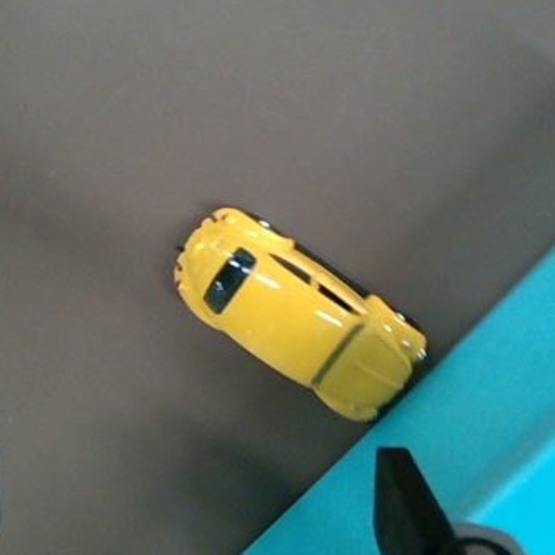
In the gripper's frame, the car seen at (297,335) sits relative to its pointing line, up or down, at 0.008 meters up.
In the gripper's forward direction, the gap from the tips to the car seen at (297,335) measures 0.083 meters.
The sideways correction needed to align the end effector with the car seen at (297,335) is 0.036 meters right.
